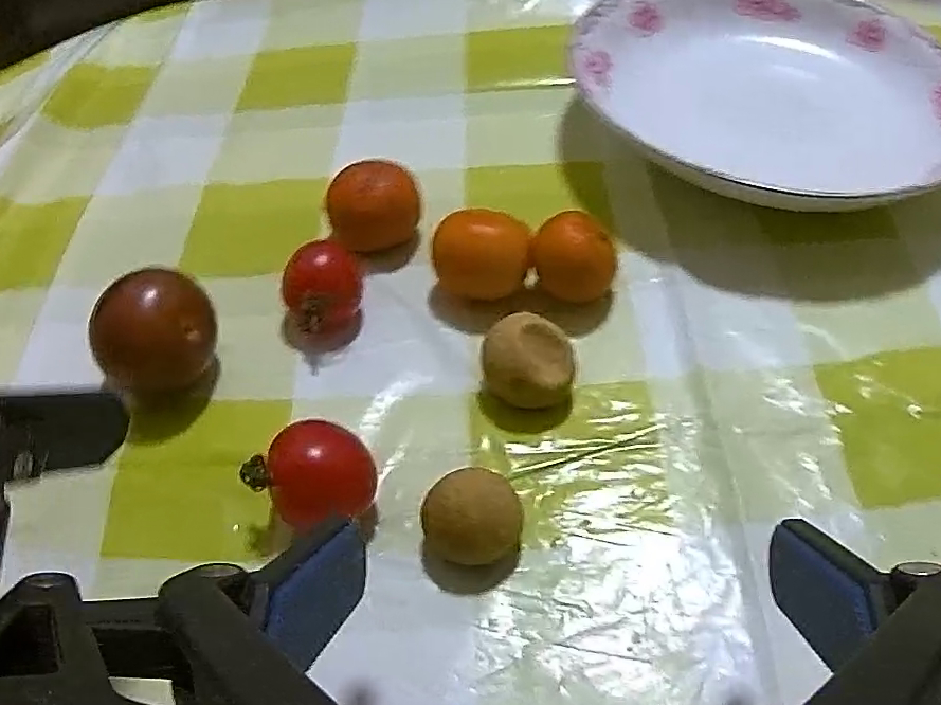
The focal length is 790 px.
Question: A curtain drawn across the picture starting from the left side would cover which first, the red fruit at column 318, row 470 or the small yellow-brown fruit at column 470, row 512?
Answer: the red fruit

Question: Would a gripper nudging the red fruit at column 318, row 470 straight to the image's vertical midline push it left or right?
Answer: right

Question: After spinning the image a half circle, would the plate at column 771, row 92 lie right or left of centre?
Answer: left

